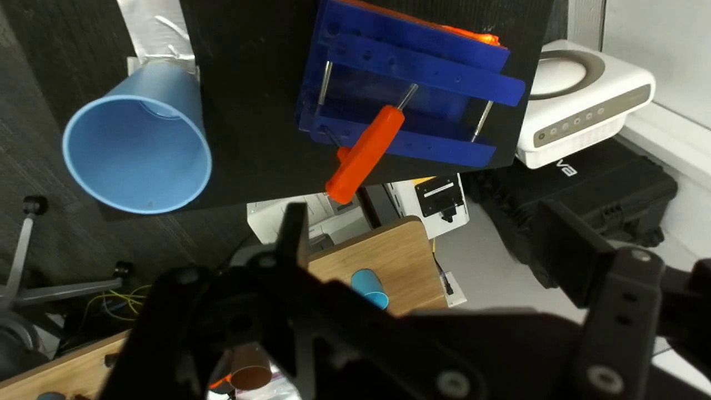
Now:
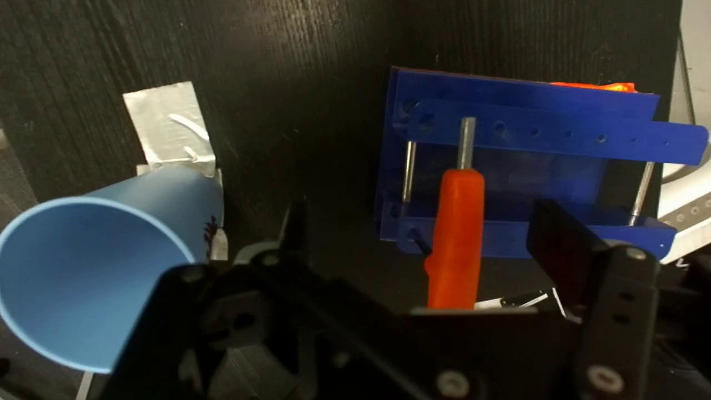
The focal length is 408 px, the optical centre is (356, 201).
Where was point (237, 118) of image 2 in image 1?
[213, 24]
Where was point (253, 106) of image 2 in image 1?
[227, 16]
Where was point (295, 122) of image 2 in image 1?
[261, 33]
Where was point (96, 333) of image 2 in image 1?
[134, 186]
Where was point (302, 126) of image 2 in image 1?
[267, 37]
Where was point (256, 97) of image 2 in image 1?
[230, 9]
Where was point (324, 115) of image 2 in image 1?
[285, 29]
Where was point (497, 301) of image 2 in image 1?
[404, 181]
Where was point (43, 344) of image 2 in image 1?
[103, 191]
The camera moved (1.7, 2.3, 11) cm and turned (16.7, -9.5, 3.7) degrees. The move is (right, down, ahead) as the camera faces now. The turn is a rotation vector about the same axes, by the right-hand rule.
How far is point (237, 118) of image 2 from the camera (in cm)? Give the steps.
Same point in image 1: (213, 24)
Lens distortion: small
With the camera's turn undone = (213, 24) rotated by (-16.7, 9.5, -3.7) degrees = (287, 163)
Shift in x = 287 - 237 = 50 px
Pixels from centre = 287 - 356 = -69 px
Depth = (focal length * move right - pixels from centre * move ahead) / shift = (408 * 1.7 - (-69) * 11) / 50 = (693.6 - (-759)) / 50 = 1452.6 / 50 = 29.1 cm
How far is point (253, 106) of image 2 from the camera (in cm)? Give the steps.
Same point in image 1: (227, 16)
Lens distortion: small
With the camera's turn undone = (227, 16) rotated by (-16.7, 9.5, -3.7) degrees = (299, 156)
Shift in y = 156 - 106 = 50 px
Pixels from centre = 156 - 201 = -45 px
Depth = (focal length * move down - pixels from centre * move ahead) / shift = (408 * 2.3 - (-45) * 11) / 50 = (938.4 - (-495)) / 50 = 1433.4 / 50 = 28.7 cm
